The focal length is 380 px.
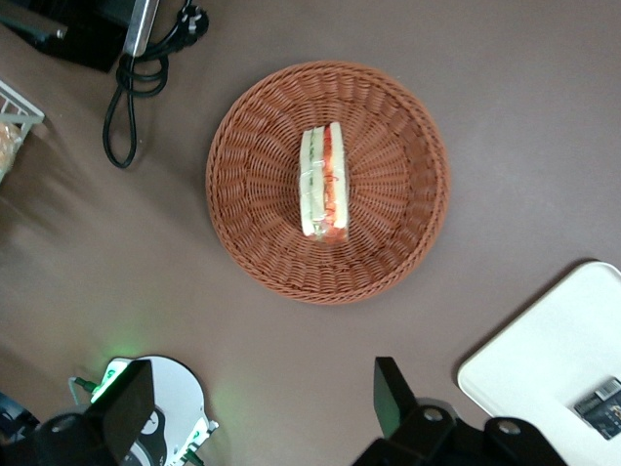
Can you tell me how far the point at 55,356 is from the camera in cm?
62.3

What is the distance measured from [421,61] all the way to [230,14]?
0.24 metres

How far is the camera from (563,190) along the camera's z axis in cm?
48.4

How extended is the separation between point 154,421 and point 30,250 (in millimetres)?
324

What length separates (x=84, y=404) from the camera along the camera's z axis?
632 mm

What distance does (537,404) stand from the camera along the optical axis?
21.91 inches

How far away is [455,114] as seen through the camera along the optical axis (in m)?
0.48

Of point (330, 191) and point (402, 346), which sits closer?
point (330, 191)

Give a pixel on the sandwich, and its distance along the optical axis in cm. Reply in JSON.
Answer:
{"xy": [322, 181], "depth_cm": 42.0}

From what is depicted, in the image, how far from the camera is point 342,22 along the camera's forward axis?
46.5 cm

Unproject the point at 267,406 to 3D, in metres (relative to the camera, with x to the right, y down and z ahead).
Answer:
(-0.070, 0.280, 0.605)

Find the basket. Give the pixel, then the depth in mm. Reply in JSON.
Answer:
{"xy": [263, 192], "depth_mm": 509}

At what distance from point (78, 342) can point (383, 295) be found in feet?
1.62

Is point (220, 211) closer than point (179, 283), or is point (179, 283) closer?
point (220, 211)

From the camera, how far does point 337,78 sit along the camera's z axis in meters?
0.44

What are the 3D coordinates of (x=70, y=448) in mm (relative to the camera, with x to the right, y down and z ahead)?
(-57, 52, 90)

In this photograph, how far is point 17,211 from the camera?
1.865ft

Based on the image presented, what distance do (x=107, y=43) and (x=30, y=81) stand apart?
0.515 ft

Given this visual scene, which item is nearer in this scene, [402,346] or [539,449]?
[539,449]
